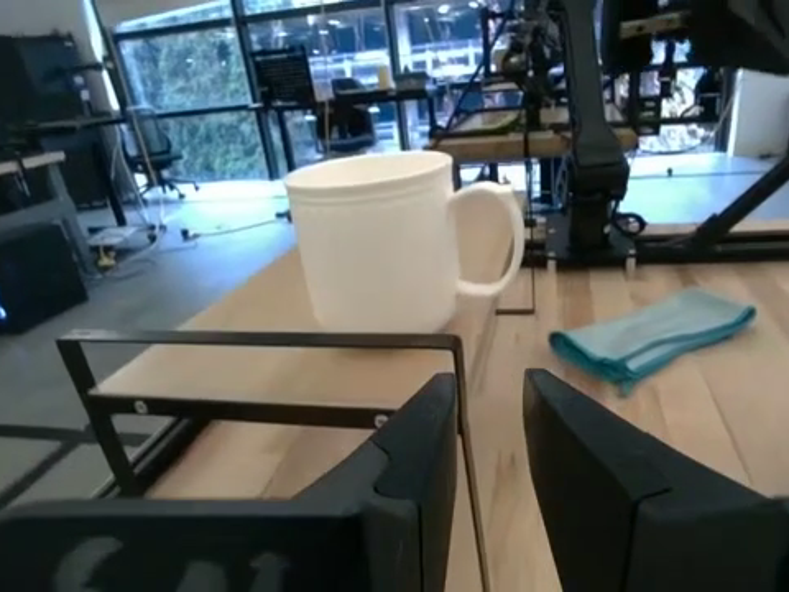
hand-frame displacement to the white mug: 2 inches to the left / 1 inch up / 6 inches forward.
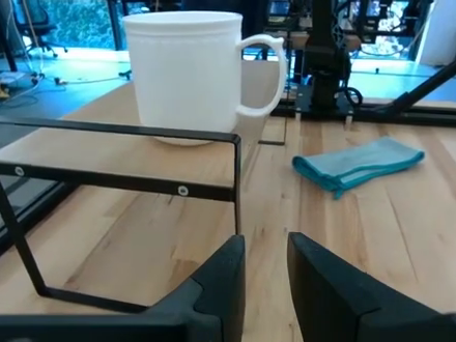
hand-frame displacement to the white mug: 2 inches to the left / 3 inches up / 6 inches forward.
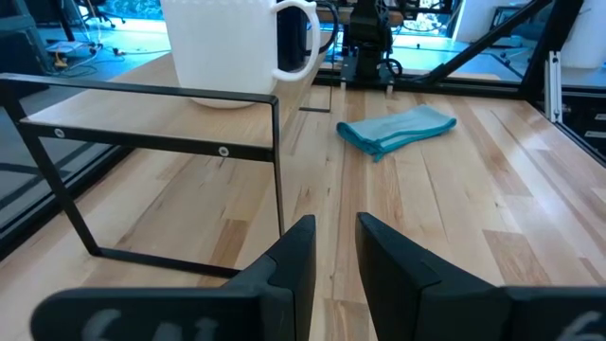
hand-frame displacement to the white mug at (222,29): 3 inches to the left / 3 inches up / 5 inches forward.
